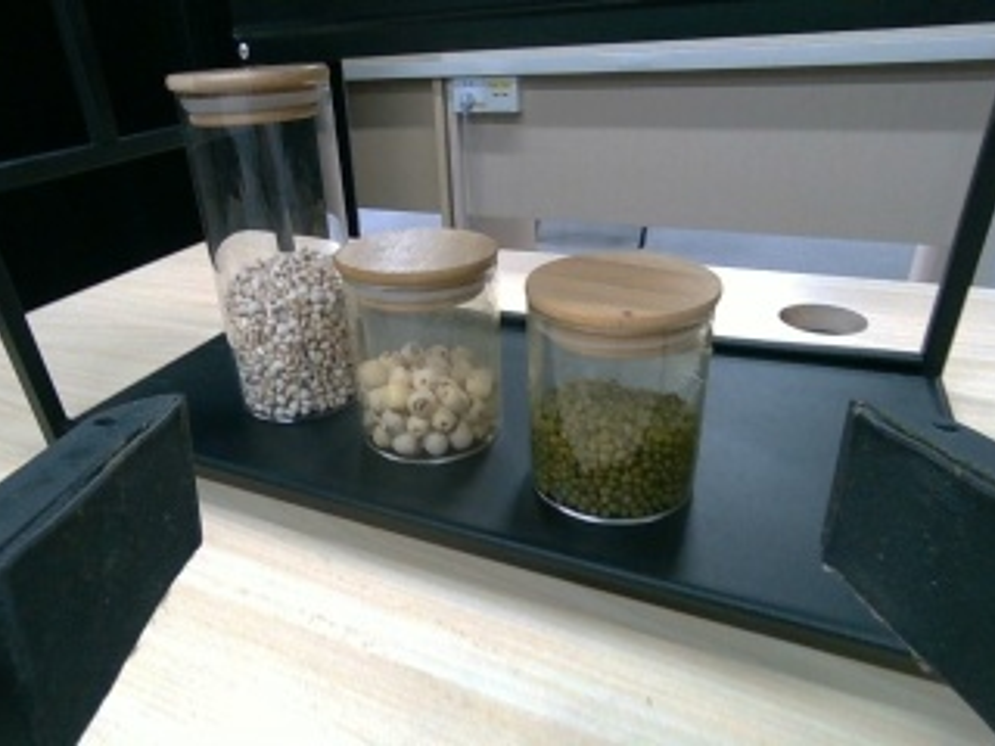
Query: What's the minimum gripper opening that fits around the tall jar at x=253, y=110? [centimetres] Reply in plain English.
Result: Roughly 6.3 cm.
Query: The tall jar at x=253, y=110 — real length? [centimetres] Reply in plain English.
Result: My estimate is 16.5 cm.
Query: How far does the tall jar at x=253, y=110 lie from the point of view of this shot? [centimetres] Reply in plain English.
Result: 27.9 cm from the camera.
